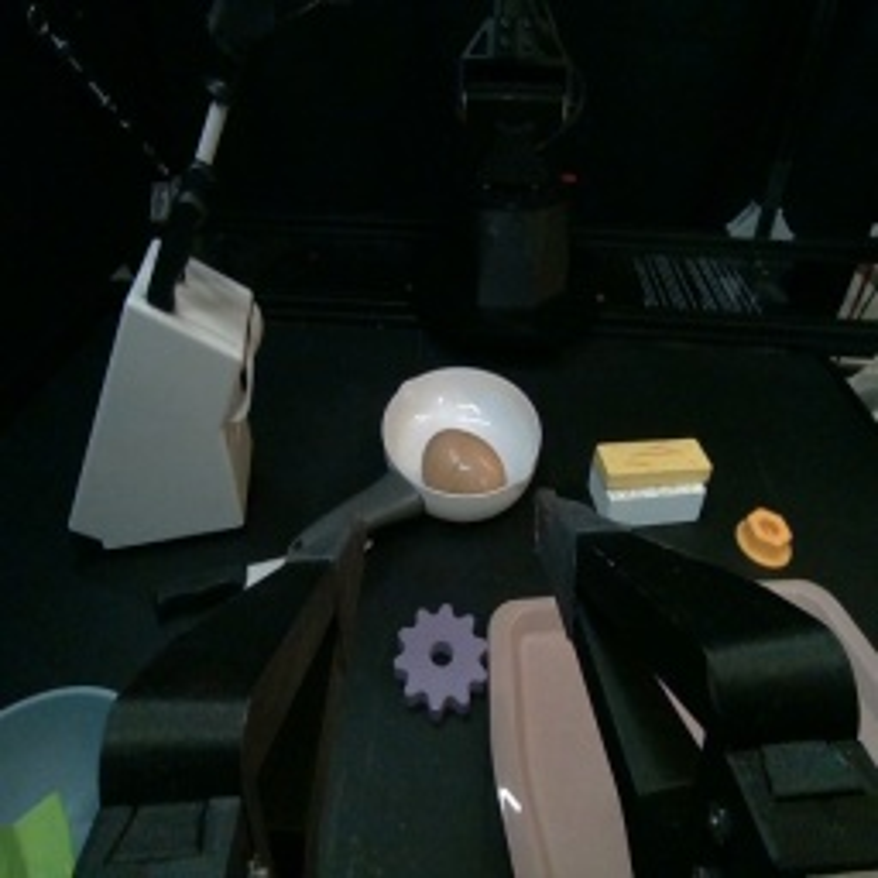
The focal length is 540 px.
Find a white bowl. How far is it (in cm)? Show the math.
Pixel: (488, 406)
Endpoints: (405, 383), (519, 497)
Apparent size = sqrt((519 - 405)^2 + (497 - 383)^2) = 161 px
Actual size ≈ 12.0 cm
Distance = focal length * actual size / apparent size = 540 * 12.0 / 161 = 40.2 cm
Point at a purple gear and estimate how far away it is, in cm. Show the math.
Pixel: (440, 667)
Endpoints: (396, 661), (481, 661)
Apparent size = 481 - 396 = 85 px
Actual size ≈ 4.6 cm
Distance = focal length * actual size / apparent size = 540 * 4.6 / 85 = 29.2 cm
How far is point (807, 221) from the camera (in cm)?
64.1
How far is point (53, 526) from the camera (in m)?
0.358
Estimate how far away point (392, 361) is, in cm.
48.4
